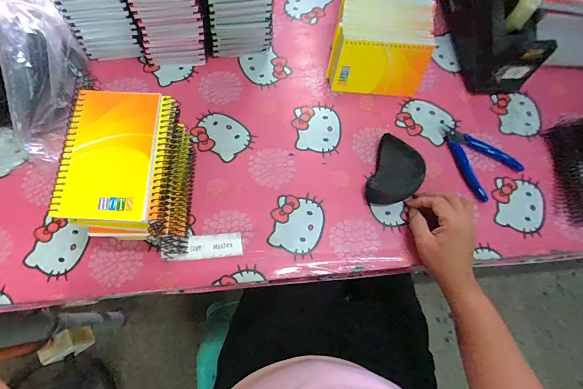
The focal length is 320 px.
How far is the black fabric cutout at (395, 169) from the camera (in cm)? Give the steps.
Edges: (397, 137), (376, 205)
Real size across the line of sight ≈ 10.1 cm
Apparent size = √((397 − 376)² + (205 − 137)²) = 71 px
Depth = focal length × real size / apparent size = 320 × 10.1 / 71 = 45.5 cm
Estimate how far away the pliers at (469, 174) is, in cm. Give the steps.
Edges: (445, 132), (524, 170)
Real size across the line of sight ≈ 12.8 cm
Apparent size = √((524 − 445)² + (170 − 132)²) = 88 px
Depth = focal length × real size / apparent size = 320 × 12.8 / 88 = 46.5 cm
